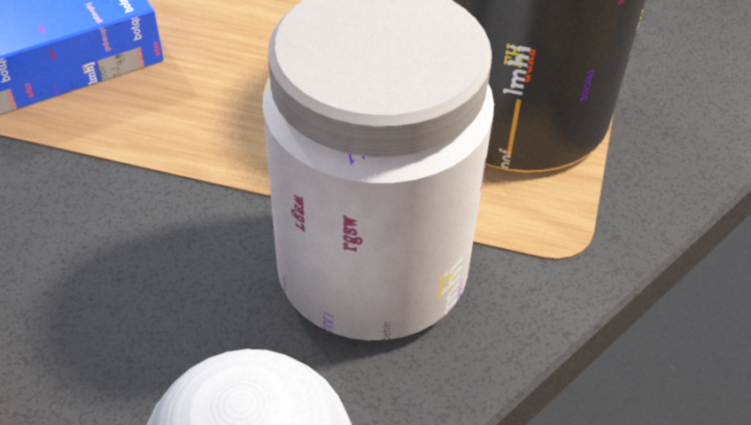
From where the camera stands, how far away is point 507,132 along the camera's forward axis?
0.34m

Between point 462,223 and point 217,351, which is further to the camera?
point 217,351

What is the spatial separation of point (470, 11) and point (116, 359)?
0.16 m

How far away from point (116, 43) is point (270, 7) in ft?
0.25

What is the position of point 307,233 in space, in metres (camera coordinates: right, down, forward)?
(-0.020, 0.006, 0.274)

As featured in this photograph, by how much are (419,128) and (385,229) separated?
1.41 inches

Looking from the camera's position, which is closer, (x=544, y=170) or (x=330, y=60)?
(x=330, y=60)

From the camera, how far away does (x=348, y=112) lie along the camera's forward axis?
0.24 meters

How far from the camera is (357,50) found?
0.25 meters

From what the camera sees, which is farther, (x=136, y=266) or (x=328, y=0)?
(x=136, y=266)

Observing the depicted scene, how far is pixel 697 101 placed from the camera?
0.39 m

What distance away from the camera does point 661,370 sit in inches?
51.28

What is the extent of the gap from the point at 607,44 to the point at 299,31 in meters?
0.12

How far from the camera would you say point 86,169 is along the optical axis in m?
0.36

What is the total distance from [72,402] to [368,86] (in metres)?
0.14

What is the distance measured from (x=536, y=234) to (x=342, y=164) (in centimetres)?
11.7

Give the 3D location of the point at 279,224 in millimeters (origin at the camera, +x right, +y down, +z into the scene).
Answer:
(-29, 4, 288)

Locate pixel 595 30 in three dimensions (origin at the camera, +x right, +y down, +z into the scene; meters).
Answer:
(0.072, -0.059, 0.310)

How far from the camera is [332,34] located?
10.08 inches

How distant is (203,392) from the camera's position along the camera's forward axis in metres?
0.24

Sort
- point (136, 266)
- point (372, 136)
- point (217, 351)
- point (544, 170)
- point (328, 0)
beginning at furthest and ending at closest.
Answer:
point (544, 170), point (136, 266), point (217, 351), point (328, 0), point (372, 136)

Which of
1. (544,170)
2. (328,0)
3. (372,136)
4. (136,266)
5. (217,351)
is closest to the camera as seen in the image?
(372,136)

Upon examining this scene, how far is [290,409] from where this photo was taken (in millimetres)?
234
